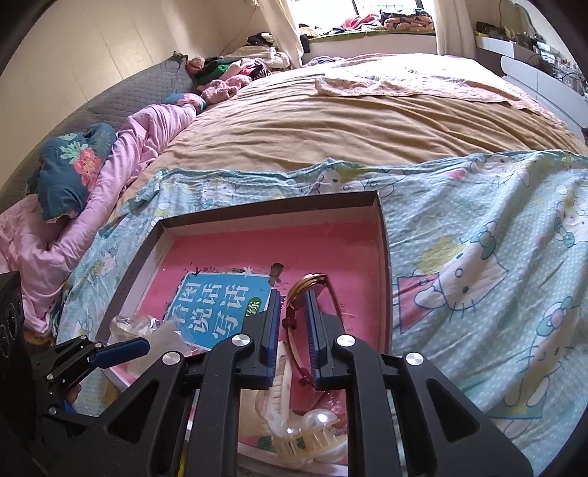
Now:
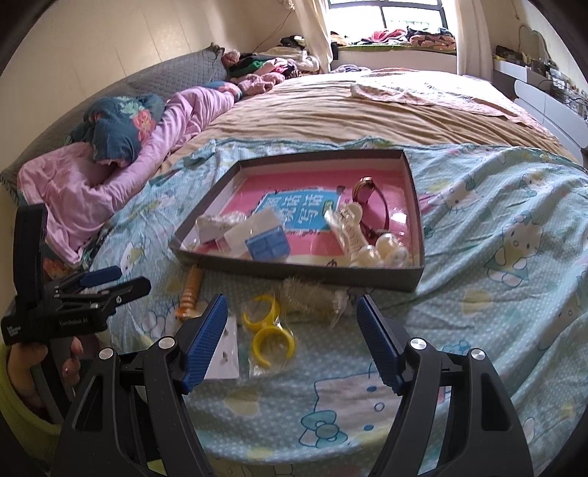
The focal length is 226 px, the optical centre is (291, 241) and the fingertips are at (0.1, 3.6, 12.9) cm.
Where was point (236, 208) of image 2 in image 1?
[157, 294]
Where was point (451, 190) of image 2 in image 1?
[458, 272]
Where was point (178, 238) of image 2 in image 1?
[100, 342]
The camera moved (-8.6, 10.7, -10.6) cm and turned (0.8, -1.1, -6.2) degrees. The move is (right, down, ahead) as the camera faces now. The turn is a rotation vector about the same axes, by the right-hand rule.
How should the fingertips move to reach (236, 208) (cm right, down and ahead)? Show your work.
Match in image 1: (157, 294)
Lens distortion: too large to triangulate
Depth ≈ 35.5 cm
Right of the camera ≈ -8.9 cm
Down from the camera ≈ -5.4 cm
Offset = (right, down, depth) - fingertips = (-8.9, -5.4, 35.5) - (0.1, 3.6, 12.9) = (-9.0, -9.0, 22.6) cm
If I closed now, would that point be between the fingertips? no
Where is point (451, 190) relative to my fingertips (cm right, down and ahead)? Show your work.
Match in image 1: (458, 272)
Lens distortion: too large to triangulate
Depth ≈ 24.0 cm
Right of the camera ≈ 21.2 cm
Down from the camera ≈ -6.8 cm
Offset = (right, down, depth) - fingertips = (21.2, -6.8, 24.0) - (0.1, 3.6, 12.9) = (21.1, -10.4, 11.1) cm
If I closed now, would that point be between the fingertips? no
